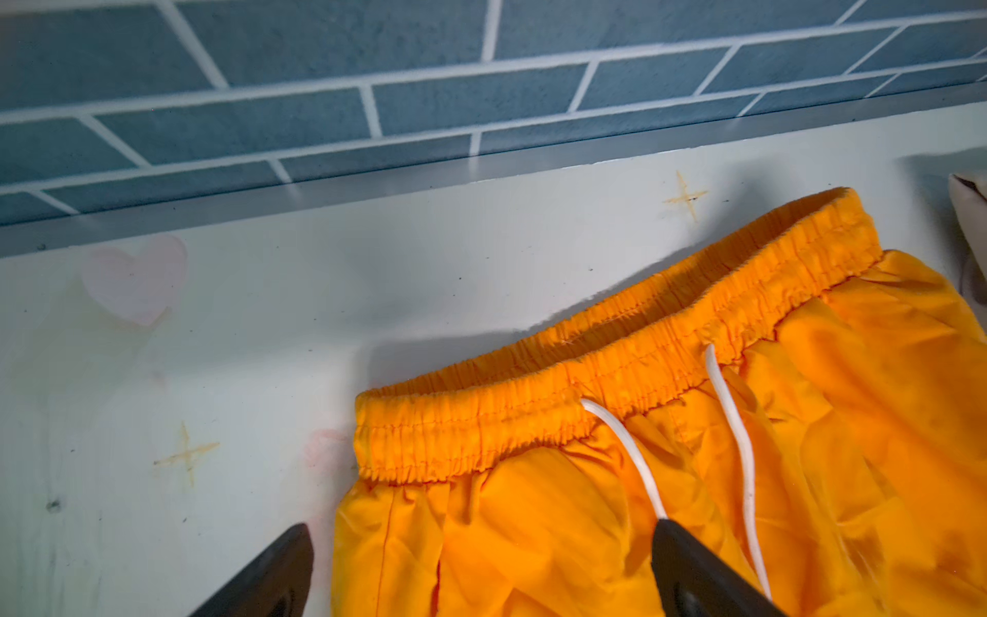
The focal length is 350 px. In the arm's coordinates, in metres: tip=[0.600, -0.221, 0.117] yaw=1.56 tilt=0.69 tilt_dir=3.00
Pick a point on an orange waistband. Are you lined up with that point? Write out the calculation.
Orange waistband: pixel (440, 425)
Where the gripper would land if lowered straight down: (460, 479)
Error right in the picture ≈ -0.011 m
Error up in the picture ≈ 0.025 m
Picture right, in the arm's axes = (cos(yaw), sin(yaw)) = (cos(1.56), sin(1.56)) = (0.011, 1.000)
Picture up, in the arm's axes = (-sin(yaw), cos(yaw)) = (-1.000, 0.011)
Move = error right * picture right + error up * picture up = -0.011 * (0.011, 1.000) + 0.025 * (-1.000, 0.011) = (-0.025, -0.011) m
Goal = tip + move = (0.600, -0.221) + (-0.025, -0.011) = (0.575, -0.232) m
Length of the move = sqrt((-0.025)^2 + (-0.011)^2) = 0.027 m
Lined up (within 0.02 m)? 0.027 >= 0.02, so no
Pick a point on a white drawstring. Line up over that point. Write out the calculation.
White drawstring: pixel (714, 374)
Where the gripper would land if lowered straight down: (460, 479)
Error right in the picture ≈ 0.131 m
Error up in the picture ≈ 0.048 m
Picture right, in the arm's axes = (cos(yaw), sin(yaw)) = (cos(1.56), sin(1.56)) = (0.011, 1.000)
Picture up, in the arm's axes = (-sin(yaw), cos(yaw)) = (-1.000, 0.011)
Move = error right * picture right + error up * picture up = 0.131 * (0.011, 1.000) + 0.048 * (-1.000, 0.011) = (-0.047, 0.132) m
Goal = tip + move = (0.600, -0.221) + (-0.047, 0.132) = (0.553, -0.089) m
Length of the move = sqrt((-0.047)^2 + 0.132^2) = 0.140 m
Lined up to begin with (within 0.02 m)? 0.140 >= 0.02, so no
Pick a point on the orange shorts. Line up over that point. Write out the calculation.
Orange shorts: pixel (495, 515)
Where the gripper would land if lowered straight down: (460, 479)
Error right in the picture ≈ 0.017 m
Error up in the picture ≈ -0.016 m
Picture right, in the arm's axes = (cos(yaw), sin(yaw)) = (cos(1.56), sin(1.56)) = (0.011, 1.000)
Picture up, in the arm's axes = (-sin(yaw), cos(yaw)) = (-1.000, 0.011)
Move = error right * picture right + error up * picture up = 0.017 * (0.011, 1.000) + (-0.016) * (-1.000, 0.011) = (0.016, 0.017) m
Goal = tip + move = (0.600, -0.221) + (0.016, 0.017) = (0.616, -0.204) m
Length of the move = sqrt(0.016^2 + 0.017^2) = 0.023 m
Lined up to begin with (within 0.02 m)? 0.023 >= 0.02, so no
